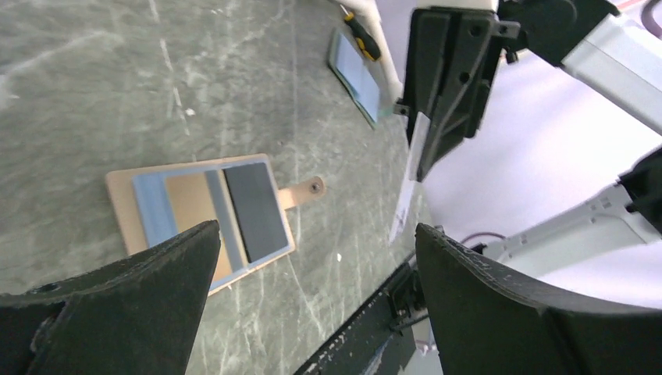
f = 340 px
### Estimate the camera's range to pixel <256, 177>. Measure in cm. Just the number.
32.2

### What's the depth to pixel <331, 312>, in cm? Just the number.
38.9

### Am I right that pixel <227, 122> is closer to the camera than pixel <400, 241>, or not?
yes

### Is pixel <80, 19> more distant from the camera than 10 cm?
yes

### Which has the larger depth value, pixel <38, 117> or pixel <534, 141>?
pixel <534, 141>

